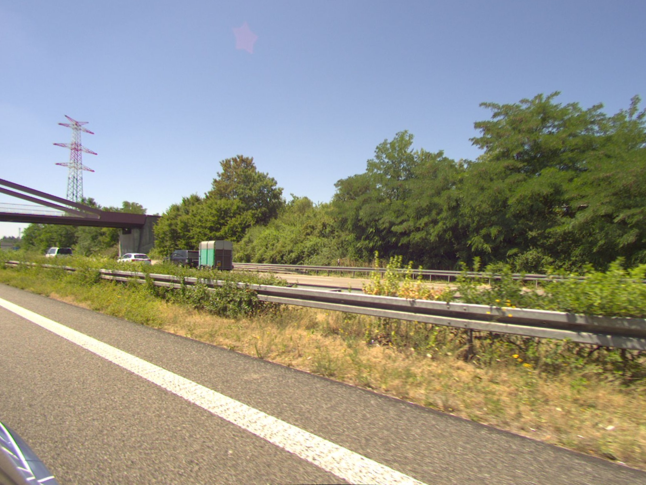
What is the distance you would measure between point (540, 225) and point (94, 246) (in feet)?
265

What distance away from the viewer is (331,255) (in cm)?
3625

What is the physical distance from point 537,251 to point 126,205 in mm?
76978

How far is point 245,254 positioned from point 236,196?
97.3 ft

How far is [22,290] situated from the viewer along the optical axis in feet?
49.1

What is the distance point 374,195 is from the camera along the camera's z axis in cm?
3135

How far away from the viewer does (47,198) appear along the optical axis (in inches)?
2222

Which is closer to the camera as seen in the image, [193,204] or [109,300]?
[109,300]

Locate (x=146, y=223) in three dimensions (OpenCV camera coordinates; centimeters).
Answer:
(-2858, -297, 6612)

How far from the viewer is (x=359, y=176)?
35.4m

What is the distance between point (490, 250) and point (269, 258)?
2227 cm

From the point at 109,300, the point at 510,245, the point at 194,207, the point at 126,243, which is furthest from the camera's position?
the point at 126,243

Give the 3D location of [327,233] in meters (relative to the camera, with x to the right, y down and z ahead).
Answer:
(0.43, -0.89, 39.12)

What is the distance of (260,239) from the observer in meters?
46.0

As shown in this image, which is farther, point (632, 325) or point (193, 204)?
point (193, 204)

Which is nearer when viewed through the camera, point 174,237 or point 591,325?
point 591,325

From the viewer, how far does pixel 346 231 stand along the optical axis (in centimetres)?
3654

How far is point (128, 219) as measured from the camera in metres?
64.2

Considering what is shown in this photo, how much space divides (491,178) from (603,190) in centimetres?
626

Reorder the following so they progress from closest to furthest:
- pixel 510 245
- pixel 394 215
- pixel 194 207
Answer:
1. pixel 510 245
2. pixel 394 215
3. pixel 194 207

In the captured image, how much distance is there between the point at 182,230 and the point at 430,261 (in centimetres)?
3850

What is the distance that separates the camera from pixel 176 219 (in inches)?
2188

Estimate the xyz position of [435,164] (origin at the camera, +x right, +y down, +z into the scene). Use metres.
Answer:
(8.58, -5.76, 30.34)
